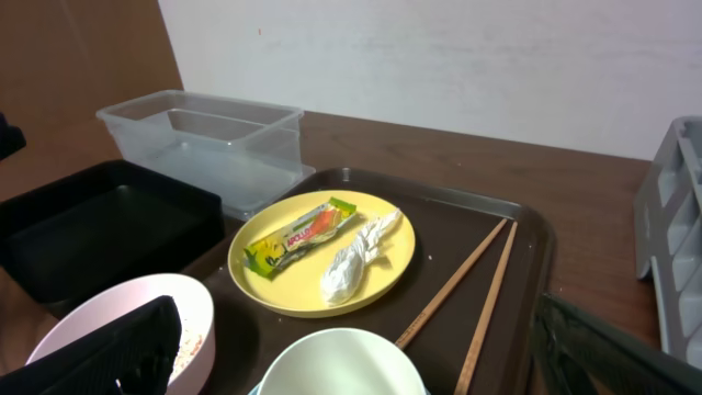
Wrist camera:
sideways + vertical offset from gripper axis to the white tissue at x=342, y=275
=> left by 0.5 centimeters, down by 11.5 centimeters
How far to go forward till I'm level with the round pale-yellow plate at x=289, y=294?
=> roughly 18.4 centimeters
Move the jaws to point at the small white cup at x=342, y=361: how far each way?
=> left by 0.3 centimeters, down by 11.0 centimeters
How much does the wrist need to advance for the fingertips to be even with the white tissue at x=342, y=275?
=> roughly 17.3 centimeters
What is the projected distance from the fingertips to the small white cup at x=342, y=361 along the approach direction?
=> roughly 8.3 centimeters
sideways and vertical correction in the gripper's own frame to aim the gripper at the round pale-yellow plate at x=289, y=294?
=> left by 5.4 centimeters, down by 14.4 centimeters
